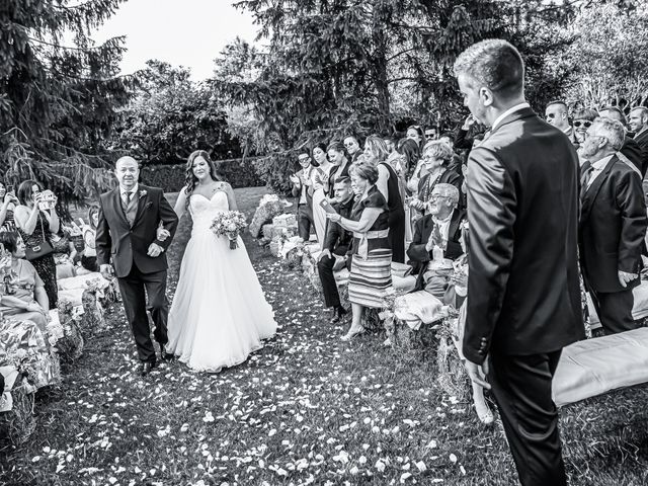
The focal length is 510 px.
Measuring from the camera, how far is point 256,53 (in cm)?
1438

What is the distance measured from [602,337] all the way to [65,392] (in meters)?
4.96

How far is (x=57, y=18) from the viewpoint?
11.0 meters

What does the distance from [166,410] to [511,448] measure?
10.6ft

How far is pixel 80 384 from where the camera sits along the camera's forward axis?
5.38m

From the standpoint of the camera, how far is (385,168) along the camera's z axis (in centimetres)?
652

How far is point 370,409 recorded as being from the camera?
4215 mm

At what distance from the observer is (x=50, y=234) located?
7023 mm

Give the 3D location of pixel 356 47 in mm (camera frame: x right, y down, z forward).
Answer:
(871, -5186, 13391)

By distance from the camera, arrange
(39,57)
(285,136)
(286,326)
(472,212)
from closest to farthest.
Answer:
(472,212) < (286,326) < (39,57) < (285,136)

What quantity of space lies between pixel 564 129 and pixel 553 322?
15.2ft

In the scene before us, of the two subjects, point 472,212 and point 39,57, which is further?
point 39,57

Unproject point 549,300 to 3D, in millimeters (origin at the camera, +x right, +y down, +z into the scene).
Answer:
(991, 252, 2225)

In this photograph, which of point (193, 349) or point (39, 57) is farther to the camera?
point (39, 57)

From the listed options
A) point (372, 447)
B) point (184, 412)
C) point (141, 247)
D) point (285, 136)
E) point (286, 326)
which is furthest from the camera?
point (285, 136)

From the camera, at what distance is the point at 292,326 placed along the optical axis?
259 inches

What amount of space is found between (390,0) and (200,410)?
11400 mm

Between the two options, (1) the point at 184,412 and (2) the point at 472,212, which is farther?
(1) the point at 184,412

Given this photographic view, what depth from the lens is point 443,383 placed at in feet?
14.3

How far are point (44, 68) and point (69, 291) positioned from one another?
5595 millimetres

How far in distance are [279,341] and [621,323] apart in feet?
11.6

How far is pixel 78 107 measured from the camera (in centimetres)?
1184

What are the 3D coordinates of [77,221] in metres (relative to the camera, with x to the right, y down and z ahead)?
(-6.79, -0.60, 13.94)
